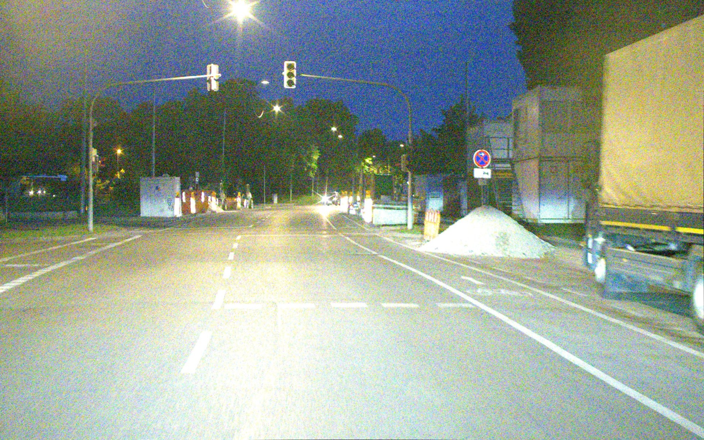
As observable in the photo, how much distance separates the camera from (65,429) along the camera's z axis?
27.4 feet

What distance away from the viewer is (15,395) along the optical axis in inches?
375

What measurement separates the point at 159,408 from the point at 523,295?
10.8m

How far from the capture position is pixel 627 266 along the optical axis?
711 inches

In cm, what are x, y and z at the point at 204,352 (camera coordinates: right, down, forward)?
(-140, 131, 1209)

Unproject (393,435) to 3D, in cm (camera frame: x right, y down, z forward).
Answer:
(28, 139, 801)

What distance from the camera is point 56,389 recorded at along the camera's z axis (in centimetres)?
989

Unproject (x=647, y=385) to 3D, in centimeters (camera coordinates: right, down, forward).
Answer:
(245, 138, 1032)

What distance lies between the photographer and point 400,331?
13.9 metres

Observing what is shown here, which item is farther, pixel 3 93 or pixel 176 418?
pixel 3 93

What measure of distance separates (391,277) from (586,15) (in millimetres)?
38456

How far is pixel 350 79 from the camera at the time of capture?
4956 cm

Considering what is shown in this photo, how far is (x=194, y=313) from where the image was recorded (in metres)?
16.1

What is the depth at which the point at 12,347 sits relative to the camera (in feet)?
41.2

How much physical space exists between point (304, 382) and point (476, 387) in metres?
1.38

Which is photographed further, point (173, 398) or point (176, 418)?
point (173, 398)

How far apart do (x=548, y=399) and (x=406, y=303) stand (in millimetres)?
7836

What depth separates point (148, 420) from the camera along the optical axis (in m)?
8.54

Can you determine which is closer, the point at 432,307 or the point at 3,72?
the point at 432,307

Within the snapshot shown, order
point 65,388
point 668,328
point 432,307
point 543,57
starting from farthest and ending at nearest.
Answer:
point 543,57 > point 432,307 > point 668,328 > point 65,388

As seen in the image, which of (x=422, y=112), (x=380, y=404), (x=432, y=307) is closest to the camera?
(x=380, y=404)

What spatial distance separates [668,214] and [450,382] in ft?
21.6

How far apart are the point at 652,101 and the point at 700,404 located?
7997 millimetres
